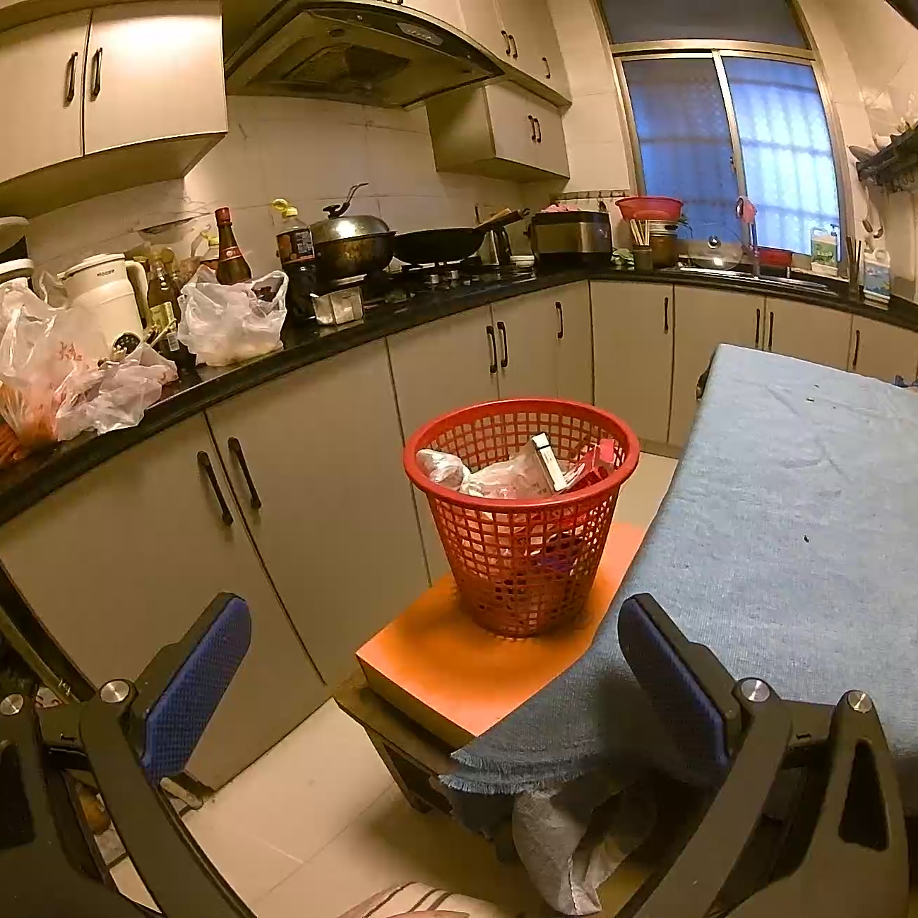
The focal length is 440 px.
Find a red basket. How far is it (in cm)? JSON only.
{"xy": [522, 516], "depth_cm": 31.1}
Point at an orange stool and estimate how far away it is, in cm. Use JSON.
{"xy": [474, 657], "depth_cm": 39.4}
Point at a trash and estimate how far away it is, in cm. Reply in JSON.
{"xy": [510, 474], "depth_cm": 37.8}
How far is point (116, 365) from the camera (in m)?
0.457
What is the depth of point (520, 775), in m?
0.189
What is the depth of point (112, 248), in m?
0.741
